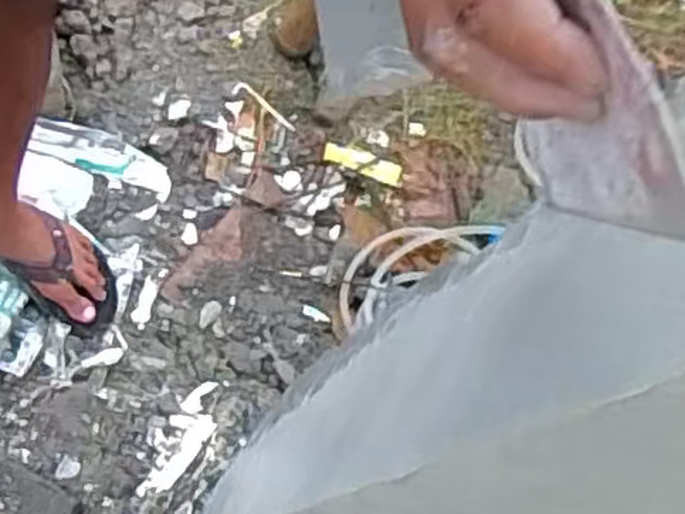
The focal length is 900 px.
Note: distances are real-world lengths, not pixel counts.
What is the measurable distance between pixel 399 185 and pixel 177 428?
508mm

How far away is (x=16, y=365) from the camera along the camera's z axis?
3.664 feet

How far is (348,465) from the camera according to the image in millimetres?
553

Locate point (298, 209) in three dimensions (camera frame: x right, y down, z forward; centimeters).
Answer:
(-7.1, -6.8, 137.9)

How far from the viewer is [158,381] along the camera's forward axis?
118.8 centimetres

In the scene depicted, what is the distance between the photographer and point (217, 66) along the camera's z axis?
57.01 inches

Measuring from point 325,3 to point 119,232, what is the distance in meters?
0.686

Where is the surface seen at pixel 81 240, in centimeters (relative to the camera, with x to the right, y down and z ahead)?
(-34.4, -2.6, 118.2)

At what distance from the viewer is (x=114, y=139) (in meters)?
1.343

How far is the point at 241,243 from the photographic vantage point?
1.340m

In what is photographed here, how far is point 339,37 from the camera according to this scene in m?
0.677

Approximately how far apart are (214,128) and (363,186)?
0.776ft

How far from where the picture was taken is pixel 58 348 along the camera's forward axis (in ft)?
3.753

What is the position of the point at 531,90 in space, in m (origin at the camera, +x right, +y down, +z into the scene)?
(0.053, -0.049, 0.318)

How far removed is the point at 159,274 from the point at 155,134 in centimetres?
23.0

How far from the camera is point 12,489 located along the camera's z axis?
3.392ft

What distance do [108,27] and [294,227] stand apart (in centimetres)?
42.3

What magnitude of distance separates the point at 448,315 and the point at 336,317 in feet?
2.483
